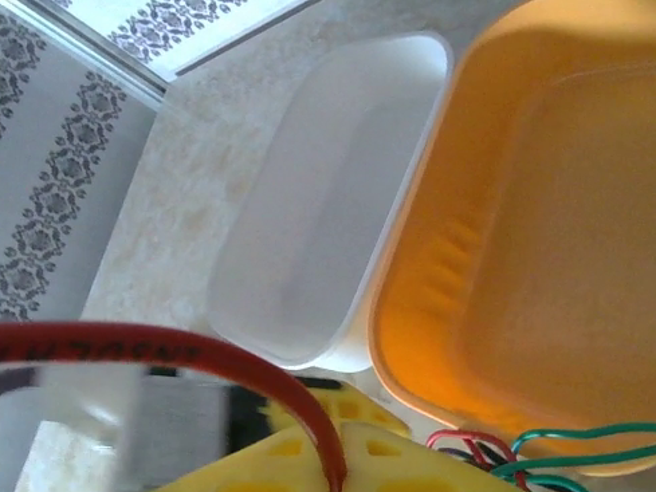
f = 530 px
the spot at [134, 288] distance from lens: 0.640 metres
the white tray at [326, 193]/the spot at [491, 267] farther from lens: the white tray at [326, 193]
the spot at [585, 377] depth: 0.265 metres
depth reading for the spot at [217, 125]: 0.665 metres
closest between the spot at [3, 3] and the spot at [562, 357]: the spot at [562, 357]
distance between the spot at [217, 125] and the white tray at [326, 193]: 0.267 metres
